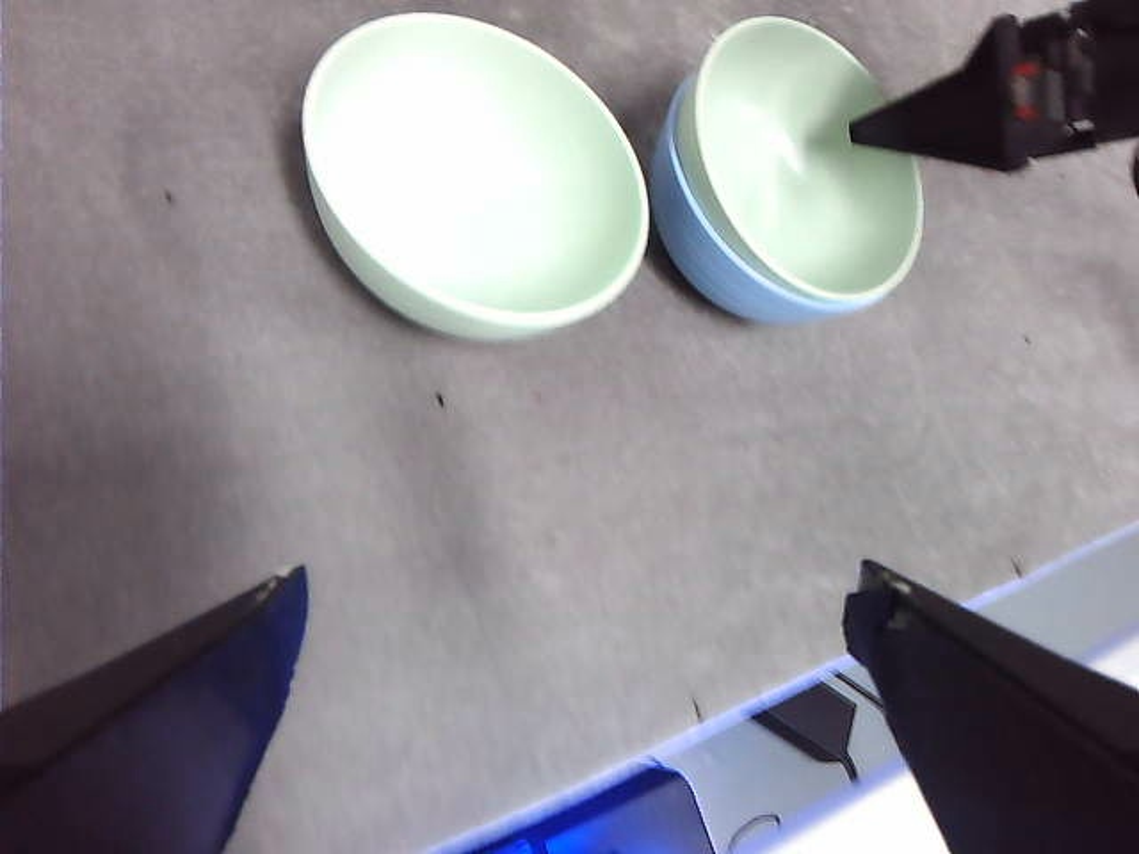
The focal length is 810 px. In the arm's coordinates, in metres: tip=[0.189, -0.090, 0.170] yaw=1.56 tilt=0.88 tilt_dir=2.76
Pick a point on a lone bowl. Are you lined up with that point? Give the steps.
Lone bowl: pixel (474, 169)
Where the gripper would land if it went straight down: (379, 708)
Gap right in the picture ~ 0.016 m
Gap up in the picture ~ 0.228 m
Picture right, in the arm's axes = (cos(yaw), sin(yaw)) = (cos(1.56), sin(1.56)) = (0.011, 1.000)
Picture up, in the arm's axes = (-sin(yaw), cos(yaw)) = (-1.000, 0.011)
Move = gap right * picture right + gap up * picture up = 0.016 * (0.011, 1.000) + 0.228 * (-1.000, 0.011) = (-0.228, 0.019) m
New position = tip + move = (0.189, -0.090) + (-0.228, 0.019) = (-0.039, -0.071) m
Length of the move = sqrt((-0.228)**2 + 0.019**2) = 0.229 m
Lined up (within 0.02 m)? 0.229 >= 0.02, so no
